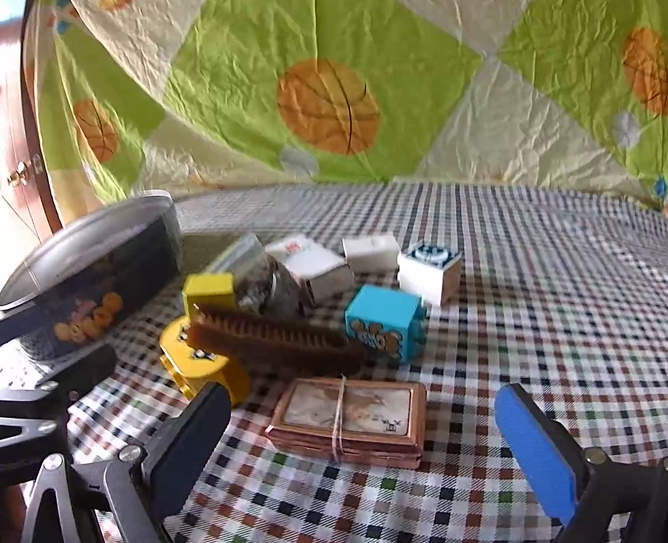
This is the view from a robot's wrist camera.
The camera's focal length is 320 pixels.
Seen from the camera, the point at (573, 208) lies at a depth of 35.4cm.
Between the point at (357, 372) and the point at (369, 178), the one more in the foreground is the point at (357, 372).
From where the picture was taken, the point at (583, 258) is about 26.0cm away.
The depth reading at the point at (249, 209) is 46.0cm.
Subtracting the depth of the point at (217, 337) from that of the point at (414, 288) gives 8.4cm.
